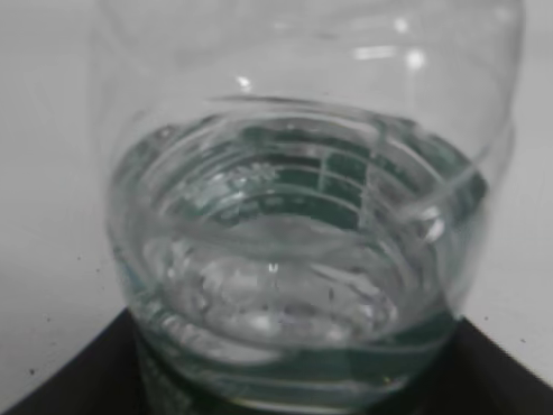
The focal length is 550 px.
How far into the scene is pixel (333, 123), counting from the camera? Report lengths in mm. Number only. 261
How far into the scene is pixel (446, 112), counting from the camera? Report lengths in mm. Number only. 279
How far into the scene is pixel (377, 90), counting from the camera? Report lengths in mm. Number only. 302
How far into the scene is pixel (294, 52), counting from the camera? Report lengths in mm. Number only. 344
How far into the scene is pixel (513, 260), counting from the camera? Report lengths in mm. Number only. 193
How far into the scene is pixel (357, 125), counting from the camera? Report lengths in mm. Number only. 261
